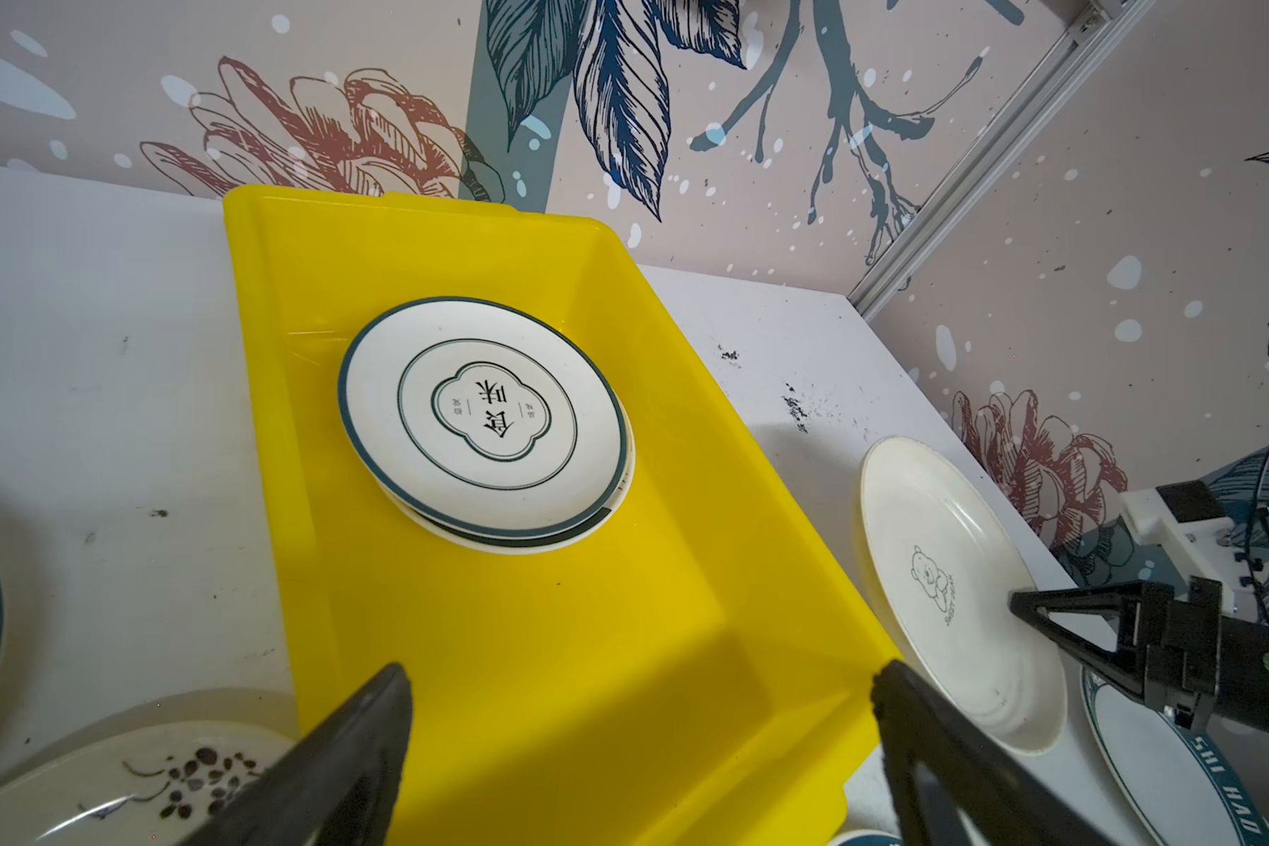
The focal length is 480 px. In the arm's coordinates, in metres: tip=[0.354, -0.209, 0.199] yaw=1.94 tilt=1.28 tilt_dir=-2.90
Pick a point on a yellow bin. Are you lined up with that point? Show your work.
Yellow bin: pixel (641, 674)
Going straight down, the gripper lands at: (474, 818)
Error right in the picture ≈ 0.081 m
Error up in the picture ≈ 0.064 m
Picture right, in the arm's axes = (cos(yaw), sin(yaw)) = (cos(1.94), sin(1.94)) = (-0.361, 0.933)
Picture up, in the arm's axes = (-sin(yaw), cos(yaw)) = (-0.933, -0.361)
Move = error right × picture right + error up × picture up = 0.081 × (-0.361, 0.933) + 0.064 × (-0.933, -0.361) = (-0.089, 0.052) m
New position = tip + move = (0.354, -0.209) + (-0.089, 0.052) = (0.265, -0.157) m
Length of the move = √((-0.089)² + 0.052²) = 0.103 m
Lined up (within 0.02 m)? 0.103 ≥ 0.02, so no
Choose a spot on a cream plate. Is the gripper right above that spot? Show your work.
Cream plate: pixel (143, 785)
Going straight down, the gripper lands at: (474, 818)
Error right in the picture ≈ -0.122 m
Error up in the picture ≈ 0.004 m
Picture right, in the arm's axes = (cos(yaw), sin(yaw)) = (cos(1.94), sin(1.94)) = (-0.361, 0.933)
Picture up, in the arm's axes = (-sin(yaw), cos(yaw)) = (-0.933, -0.361)
Move = error right × picture right + error up × picture up = -0.122 × (-0.361, 0.933) + 0.004 × (-0.933, -0.361) = (0.040, -0.115) m
New position = tip + move = (0.354, -0.209) + (0.040, -0.115) = (0.394, -0.324) m
Length of the move = √(0.040² + (-0.115)²) = 0.122 m
Lined up (within 0.02 m)? 0.122 ≥ 0.02, so no
